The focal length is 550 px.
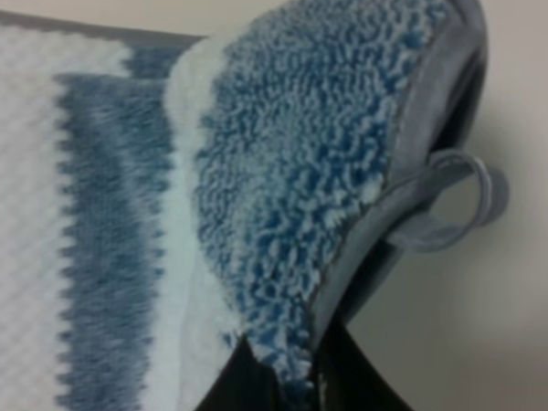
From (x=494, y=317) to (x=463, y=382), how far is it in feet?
0.108

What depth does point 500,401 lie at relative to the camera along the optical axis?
25.8cm

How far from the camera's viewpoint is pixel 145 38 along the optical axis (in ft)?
0.775

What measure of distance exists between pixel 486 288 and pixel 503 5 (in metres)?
0.129

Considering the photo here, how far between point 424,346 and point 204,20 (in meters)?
0.175

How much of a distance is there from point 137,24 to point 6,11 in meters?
0.052

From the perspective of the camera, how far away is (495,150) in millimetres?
257

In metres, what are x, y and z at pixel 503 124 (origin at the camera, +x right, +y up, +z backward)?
(0.105, 0.037, -0.257)

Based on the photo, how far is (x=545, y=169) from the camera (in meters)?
0.259

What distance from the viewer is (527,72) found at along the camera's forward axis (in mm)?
258

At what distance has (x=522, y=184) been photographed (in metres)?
0.258

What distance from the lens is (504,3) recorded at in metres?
0.256

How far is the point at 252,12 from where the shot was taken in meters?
0.244

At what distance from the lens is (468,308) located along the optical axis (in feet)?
0.841

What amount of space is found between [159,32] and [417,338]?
0.580 ft

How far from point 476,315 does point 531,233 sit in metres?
0.046

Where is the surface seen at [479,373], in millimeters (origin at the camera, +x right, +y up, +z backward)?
(94, -77, -257)

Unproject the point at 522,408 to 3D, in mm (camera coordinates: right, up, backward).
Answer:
(115, -94, -259)
